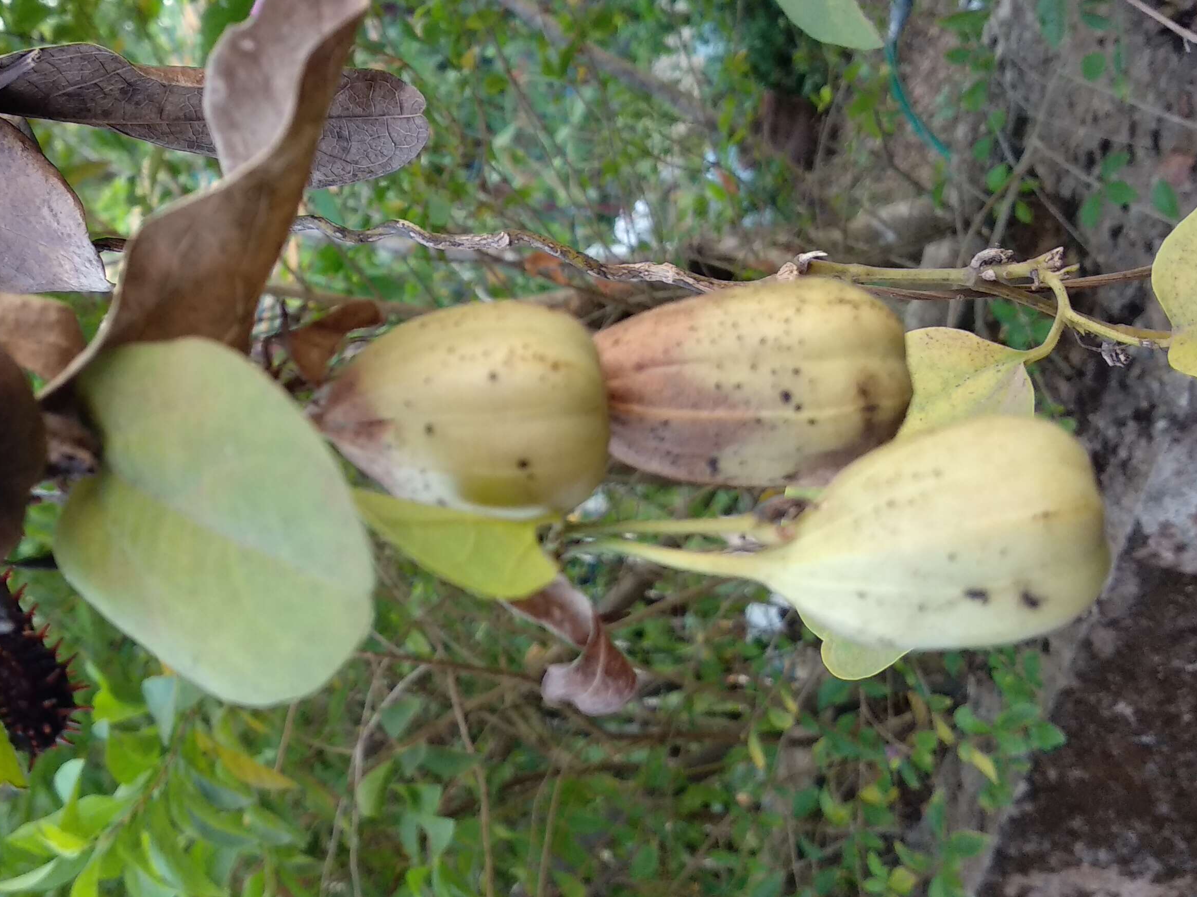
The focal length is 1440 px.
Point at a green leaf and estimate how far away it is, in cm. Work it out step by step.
Position in the image: (216, 525)
Endpoints: (121, 347), (307, 690)
Size in the image = √((307 - 121)² + (690 - 347)²) = 390 px
True size ≈ 3.5 cm
Depth = focal length × true size / size in the image = 1440 × 3.5 / 390 = 12.9 cm
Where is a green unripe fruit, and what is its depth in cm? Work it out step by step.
Position in the image: (754, 380)
Endpoints: (610, 397), (907, 364)
Size in the image = √((907 - 610)² + (397 - 364)²) = 299 px
True size ≈ 3.4 cm
Depth = focal length × true size / size in the image = 1440 × 3.4 / 299 = 16.4 cm
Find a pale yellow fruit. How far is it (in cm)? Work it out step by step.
Position in the image: (940, 539)
Endpoints: (610, 547), (1101, 510)
Size in the image = √((1101 - 610)² + (547 - 510)²) = 492 px
True size ≈ 4.8 cm
Depth = focal length × true size / size in the image = 1440 × 4.8 / 492 = 14.0 cm
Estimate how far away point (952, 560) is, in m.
0.14
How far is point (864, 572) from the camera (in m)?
0.14
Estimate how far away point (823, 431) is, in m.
0.16
